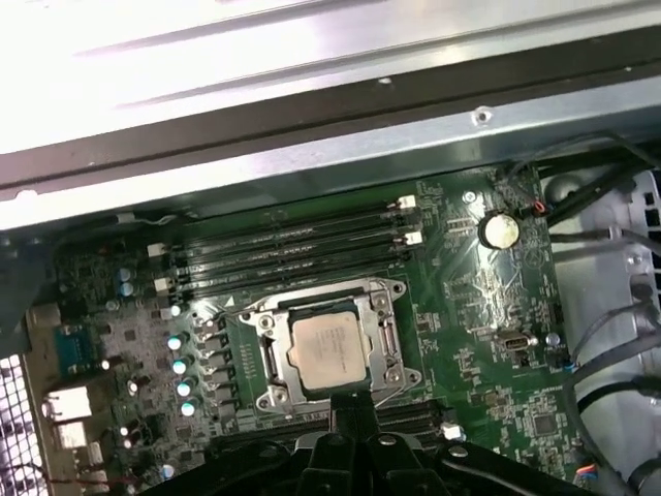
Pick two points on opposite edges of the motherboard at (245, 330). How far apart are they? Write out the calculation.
Actual span ~ 30.5 cm
Endpoints: (53, 335), (562, 322)
Span in the image = sqrt((562 - 53)**2 + (335 - 322)**2) = 509 px
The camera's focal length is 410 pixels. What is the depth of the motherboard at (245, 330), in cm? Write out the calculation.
Distance from the camera = focal length * actual span / span in the image = 410 * 30.5 / 509 = 24.6 cm
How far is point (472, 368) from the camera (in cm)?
25.0
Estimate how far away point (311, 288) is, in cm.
24.9
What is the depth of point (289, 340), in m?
0.244
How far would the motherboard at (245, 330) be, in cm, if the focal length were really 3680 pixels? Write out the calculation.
Distance from the camera = focal length * actual span / span in the image = 3680 * 30.5 / 509 = 220.5 cm
